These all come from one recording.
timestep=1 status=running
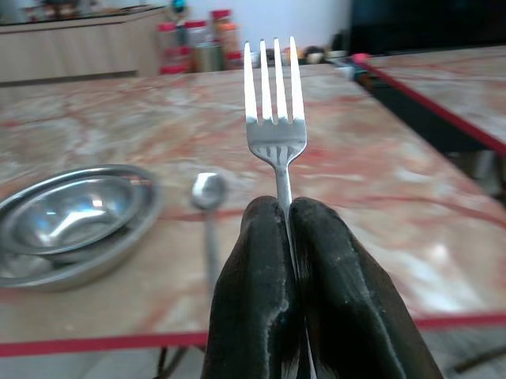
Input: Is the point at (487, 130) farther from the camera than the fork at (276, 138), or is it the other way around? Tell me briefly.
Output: That would be the point at (487, 130).
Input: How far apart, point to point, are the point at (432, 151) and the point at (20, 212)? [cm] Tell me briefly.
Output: ~51.4cm
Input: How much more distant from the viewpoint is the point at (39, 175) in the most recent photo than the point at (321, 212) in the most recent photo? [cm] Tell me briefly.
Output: By about 39.0cm.
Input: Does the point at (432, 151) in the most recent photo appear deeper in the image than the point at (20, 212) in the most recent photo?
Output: yes
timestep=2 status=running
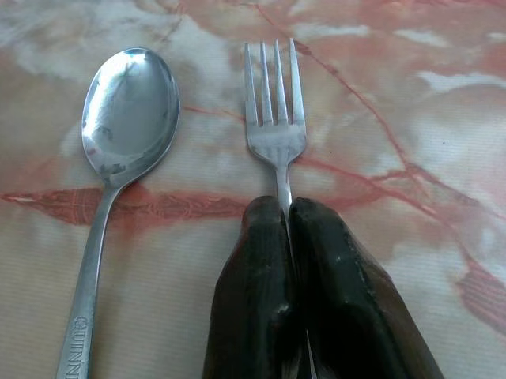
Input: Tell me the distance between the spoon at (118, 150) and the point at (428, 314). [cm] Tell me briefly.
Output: Around 12.0cm, point to point.
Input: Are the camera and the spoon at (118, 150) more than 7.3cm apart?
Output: yes
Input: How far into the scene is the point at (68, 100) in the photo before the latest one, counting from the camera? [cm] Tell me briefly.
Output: It's 84.7cm away.
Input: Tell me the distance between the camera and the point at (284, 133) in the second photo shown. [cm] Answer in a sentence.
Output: The point at (284, 133) in the second photo shown sits about 12.8cm away.
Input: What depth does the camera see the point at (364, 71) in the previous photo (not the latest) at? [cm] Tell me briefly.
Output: Maybe 93.1cm.
